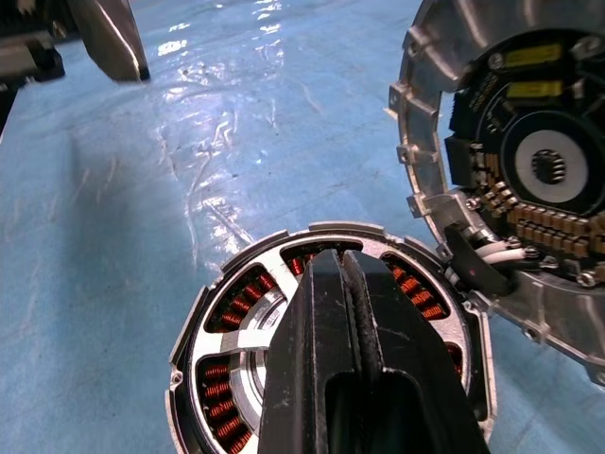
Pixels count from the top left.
Prompt: Is the surface at (205, 212) nearer the camera than the surface at (174, 121), or is it the reverse? Use a full sentence.
Response: The surface at (205, 212) and the surface at (174, 121) differ in depth, and the closer of them is the surface at (205, 212).

Prompt: Is the surface at (21, 316) nearer the camera than the surface at (427, 183), or is it the reverse? Use a full sentence.
Response: The surface at (21, 316) and the surface at (427, 183) differ in depth, and the closer of them is the surface at (427, 183).

Prompt: Find the distance between the surface at (550, 384) and the camera. Report lengths in centimetres. A rough figure will do. Tell me briefly.
Response: The surface at (550, 384) is at a depth of 12 cm.

Prompt: depth of the surface at (246, 258)
Report lengths in centimetres. A rough figure will do. Use a full sentence.
Response: The distance from the camera to the surface at (246, 258) is 13 cm.

Prompt: Tell me the distance from the viewpoint to the surface at (105, 26). Report lengths in centimetres. A rough figure will do. Use a full sentence.
Response: From the viewpoint of this photo, the surface at (105, 26) is 11 cm away.

Prompt: How far is the surface at (550, 384) to the surface at (21, 316), in centimetres? A rough figure will do. Use a full sentence.
Response: The Euclidean distance from the surface at (550, 384) to the surface at (21, 316) measures 22 cm.

Prompt: distance the surface at (174, 121) and the surface at (105, 26)
Report lengths in centimetres. A rough figure will do. Use a full sentence.
Response: The segment joining the surface at (174, 121) and the surface at (105, 26) has a length of 18 cm.

